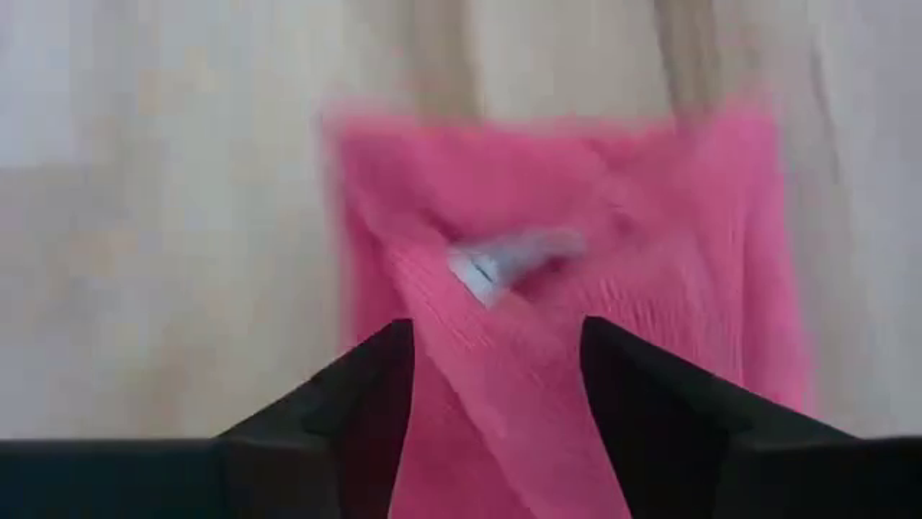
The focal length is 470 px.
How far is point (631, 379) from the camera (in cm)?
8.1
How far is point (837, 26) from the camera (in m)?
0.162
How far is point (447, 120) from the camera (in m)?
0.156
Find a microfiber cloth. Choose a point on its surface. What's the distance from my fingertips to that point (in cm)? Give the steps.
Where the fingertips would meet: at (503, 341), depth ≈ 10.9 cm
Microfiber cloth: at (664, 192), depth ≈ 15.1 cm
Forward = object depth − fingertip depth = 15.1 − 10.9 = 4.2 cm
Right of the fingertips ≈ 5.7 cm
Down from the fingertips ≈ -4.1 cm
Total distance = √(forward² + right² + down²) = √(4.2² + 5.7² + (-4.1)²) = 8.2 cm
